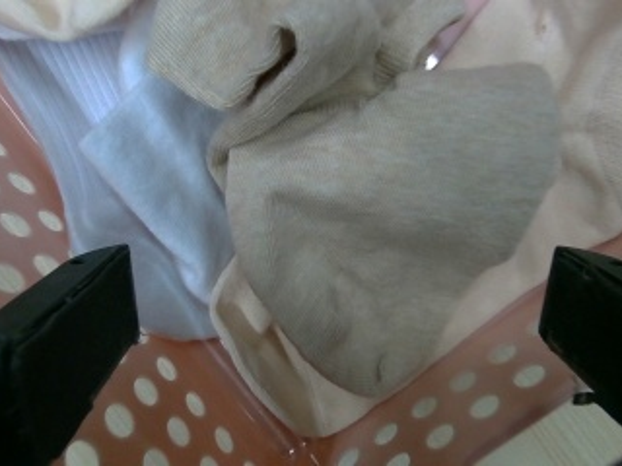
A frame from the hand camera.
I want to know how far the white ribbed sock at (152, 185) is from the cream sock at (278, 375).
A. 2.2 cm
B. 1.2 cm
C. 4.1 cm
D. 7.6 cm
D. 7.6 cm
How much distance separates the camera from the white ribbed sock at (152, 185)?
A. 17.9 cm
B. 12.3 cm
B. 12.3 cm
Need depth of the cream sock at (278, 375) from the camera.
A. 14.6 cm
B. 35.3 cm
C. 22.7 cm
A. 14.6 cm
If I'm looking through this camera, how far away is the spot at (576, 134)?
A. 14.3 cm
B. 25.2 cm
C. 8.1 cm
A. 14.3 cm
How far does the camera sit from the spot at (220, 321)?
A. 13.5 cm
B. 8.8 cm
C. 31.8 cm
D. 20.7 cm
A. 13.5 cm
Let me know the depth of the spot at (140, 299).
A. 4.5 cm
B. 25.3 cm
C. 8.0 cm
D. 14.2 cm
D. 14.2 cm
